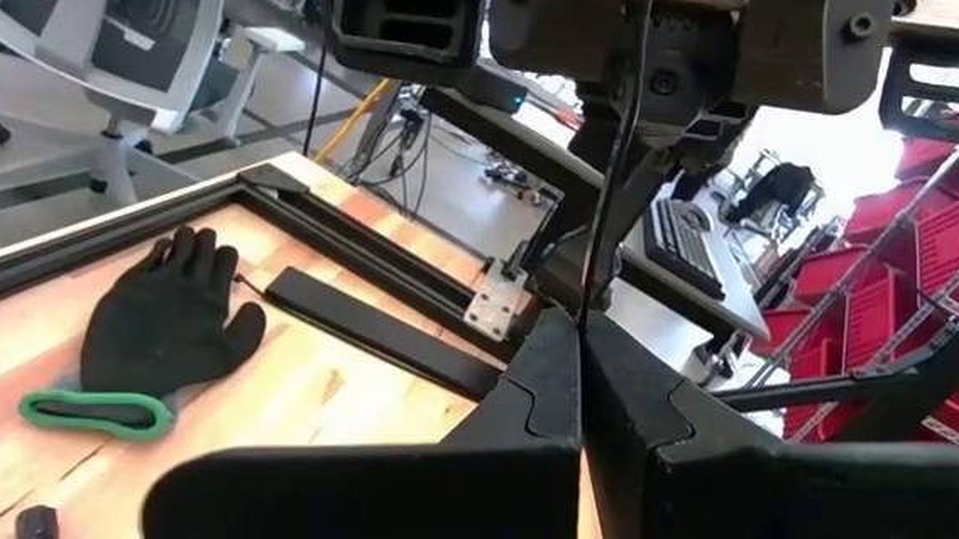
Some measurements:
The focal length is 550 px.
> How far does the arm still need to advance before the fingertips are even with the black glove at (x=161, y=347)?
24.2 cm
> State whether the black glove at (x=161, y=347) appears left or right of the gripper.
left
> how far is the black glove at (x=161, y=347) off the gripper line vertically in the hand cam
14.9 cm down
